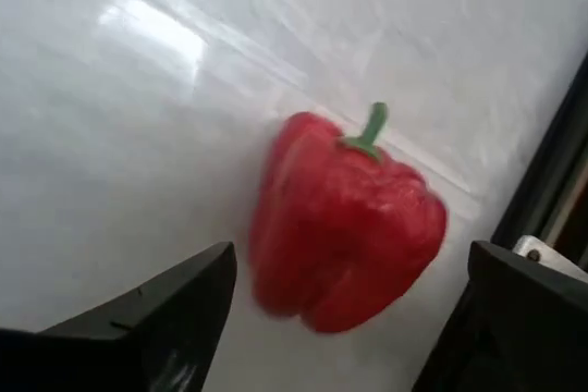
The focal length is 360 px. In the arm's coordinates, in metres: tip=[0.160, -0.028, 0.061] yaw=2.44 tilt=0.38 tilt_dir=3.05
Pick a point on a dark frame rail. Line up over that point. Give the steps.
Dark frame rail: pixel (577, 163)
Spot straight below the gripper: (319, 235)
Error right in the image ≈ 0.194 m
Error up in the image ≈ 0.023 m
Image right, in the arm's axes = (cos(yaw), sin(yaw)) = (cos(2.44), sin(2.44)) = (-0.764, 0.645)
Image up, in the arm's axes = (-sin(yaw), cos(yaw)) = (-0.645, -0.764)
Move = error right × image right + error up × image up = 0.194 × (-0.764, 0.645) + 0.023 × (-0.645, -0.764) = (-0.163, 0.108) m
Goal = tip + move = (0.160, -0.028) + (-0.163, 0.108) = (-0.003, 0.080) m
Distance to move = √((-0.163)² + 0.108²) = 0.196 m
Lined up already (within 0.02 m)? 0.196 ≥ 0.02, so no
